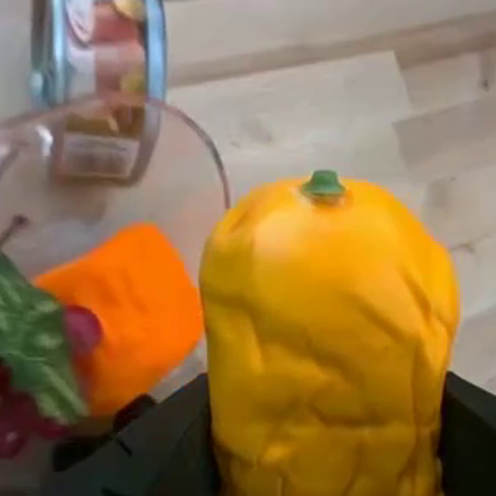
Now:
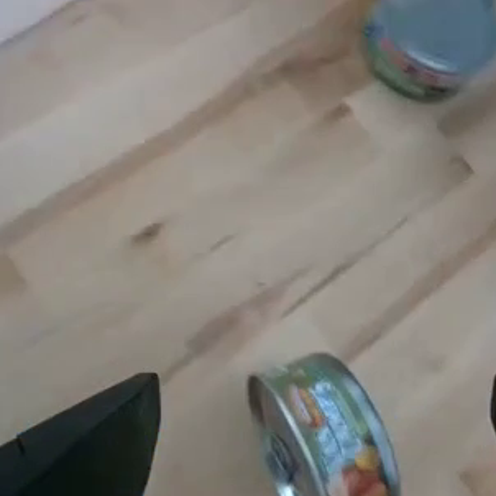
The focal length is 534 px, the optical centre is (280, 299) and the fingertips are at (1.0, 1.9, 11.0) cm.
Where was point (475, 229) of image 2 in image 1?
[352, 32]
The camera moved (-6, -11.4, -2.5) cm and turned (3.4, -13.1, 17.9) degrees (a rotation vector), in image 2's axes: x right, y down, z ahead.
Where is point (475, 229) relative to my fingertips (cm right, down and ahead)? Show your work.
Match in image 1: (352, 32)
Lens distortion: small
Without the rotation = (352, 32) rotated by (-3.4, 13.1, -17.9) degrees = (392, 32)
Shift in y = 32 - 229 = -197 px
Pixels from centre = 32 - 299 = -267 px
Depth = (focal length * move down - pixels from centre * move ahead) / shift = (534 * (-11.4) - (-267) * (-2.5)) / (-197) = (-6087.6 - 667.5) / (-197) = -6755.1 / (-197) = 34.3 cm
Right of the camera = (x - centre x) * depth / focal length = (475 - 280) * 34.3 / 534 = 12.5 cm
Down from the camera = (y - centre y) * depth / focal length = (229 - 299) * 34.3 / 534 = -4.5 cm
From the fingertips = (right, down, depth) - fingertips = (12.5, -4.5, 34.3) - (1.0, 1.9, 11.0) = (11.5, -6.4, 23.3) cm
Is that point where the fingertips would close? no
